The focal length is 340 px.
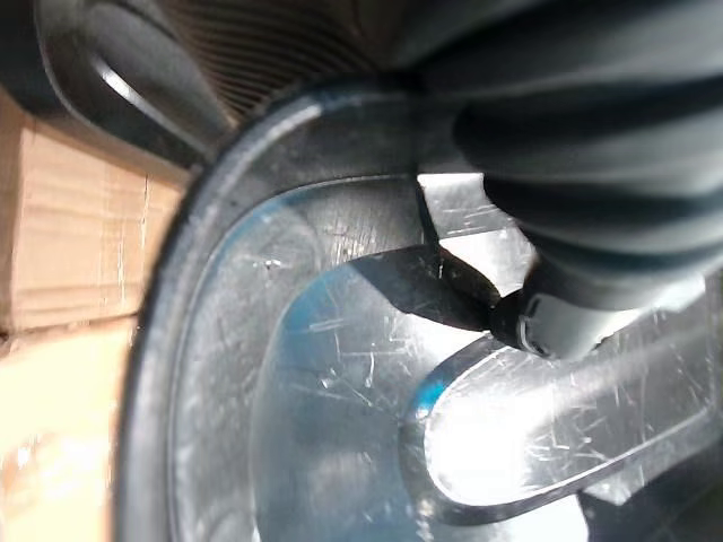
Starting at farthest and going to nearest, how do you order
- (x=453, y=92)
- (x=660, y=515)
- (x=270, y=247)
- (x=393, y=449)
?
1. (x=660, y=515)
2. (x=393, y=449)
3. (x=270, y=247)
4. (x=453, y=92)

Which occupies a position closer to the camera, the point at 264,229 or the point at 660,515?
the point at 264,229

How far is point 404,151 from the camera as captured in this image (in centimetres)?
7.1

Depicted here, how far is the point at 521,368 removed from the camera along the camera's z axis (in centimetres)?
10.7

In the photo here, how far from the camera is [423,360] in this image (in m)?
0.09

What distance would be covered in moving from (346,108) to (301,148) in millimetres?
11

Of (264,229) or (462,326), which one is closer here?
(264,229)

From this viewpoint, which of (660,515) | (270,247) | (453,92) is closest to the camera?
(453,92)

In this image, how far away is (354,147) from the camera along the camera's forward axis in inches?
2.59

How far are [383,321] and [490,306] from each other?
0.03 metres

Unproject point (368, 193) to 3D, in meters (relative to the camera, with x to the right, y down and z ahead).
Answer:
(-0.001, -0.022, 0.082)

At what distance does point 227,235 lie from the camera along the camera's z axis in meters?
0.06

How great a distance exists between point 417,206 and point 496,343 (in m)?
0.05

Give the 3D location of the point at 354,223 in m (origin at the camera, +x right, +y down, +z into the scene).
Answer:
(-0.004, -0.015, 0.082)

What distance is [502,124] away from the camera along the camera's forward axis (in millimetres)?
48

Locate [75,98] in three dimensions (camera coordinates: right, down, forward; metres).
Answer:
(-0.146, -0.091, 0.166)

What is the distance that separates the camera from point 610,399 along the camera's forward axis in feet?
0.40

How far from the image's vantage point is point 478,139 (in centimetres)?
5.2

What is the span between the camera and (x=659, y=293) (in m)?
0.05

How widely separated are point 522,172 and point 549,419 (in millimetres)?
93

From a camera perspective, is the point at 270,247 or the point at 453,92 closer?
the point at 453,92

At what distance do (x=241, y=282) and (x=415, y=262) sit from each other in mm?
46

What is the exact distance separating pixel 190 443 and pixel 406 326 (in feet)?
0.18
